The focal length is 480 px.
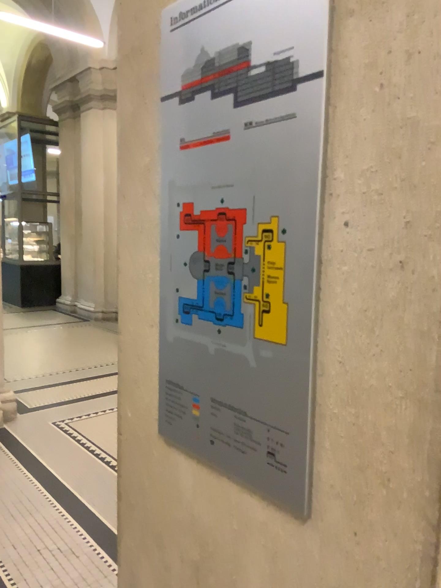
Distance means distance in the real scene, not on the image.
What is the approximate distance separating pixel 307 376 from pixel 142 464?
606mm

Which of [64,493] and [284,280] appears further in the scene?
[64,493]

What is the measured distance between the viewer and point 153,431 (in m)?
1.12

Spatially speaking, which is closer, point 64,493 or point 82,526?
point 82,526

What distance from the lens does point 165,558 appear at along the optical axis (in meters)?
1.12

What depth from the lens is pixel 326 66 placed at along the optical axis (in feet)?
2.33

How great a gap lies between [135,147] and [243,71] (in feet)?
1.23

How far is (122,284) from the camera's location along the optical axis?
1.22 metres

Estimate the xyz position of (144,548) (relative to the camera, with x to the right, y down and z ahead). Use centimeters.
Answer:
(-18, 64, 118)

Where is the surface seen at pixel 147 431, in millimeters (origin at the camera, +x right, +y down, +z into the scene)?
(-172, 342, 1149)

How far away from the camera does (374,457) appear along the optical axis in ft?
2.26

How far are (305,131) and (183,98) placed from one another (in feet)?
1.08

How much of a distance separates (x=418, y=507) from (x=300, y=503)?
0.67 feet

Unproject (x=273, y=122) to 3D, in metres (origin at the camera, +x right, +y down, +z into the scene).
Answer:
(0.09, -0.27, 0.78)

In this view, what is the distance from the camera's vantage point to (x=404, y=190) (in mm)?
629

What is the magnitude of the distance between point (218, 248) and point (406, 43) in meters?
0.44

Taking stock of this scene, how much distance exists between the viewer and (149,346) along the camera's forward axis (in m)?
1.12

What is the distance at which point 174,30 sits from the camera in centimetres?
96

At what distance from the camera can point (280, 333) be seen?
0.80 metres

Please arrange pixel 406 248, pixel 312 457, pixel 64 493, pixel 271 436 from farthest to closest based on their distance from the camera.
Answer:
pixel 64 493
pixel 271 436
pixel 312 457
pixel 406 248

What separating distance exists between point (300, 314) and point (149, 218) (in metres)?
0.48

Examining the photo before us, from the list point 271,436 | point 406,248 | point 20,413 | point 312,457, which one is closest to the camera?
point 406,248

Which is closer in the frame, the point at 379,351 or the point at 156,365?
the point at 379,351
